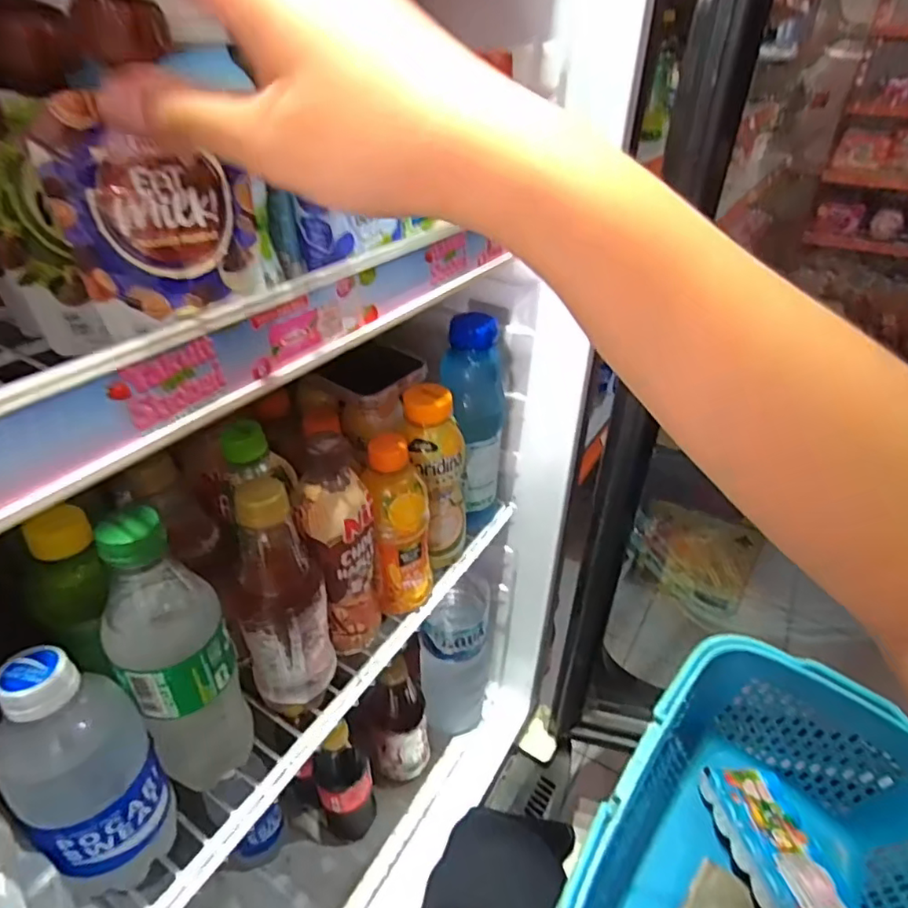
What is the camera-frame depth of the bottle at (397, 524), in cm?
46.0
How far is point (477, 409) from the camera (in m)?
0.505
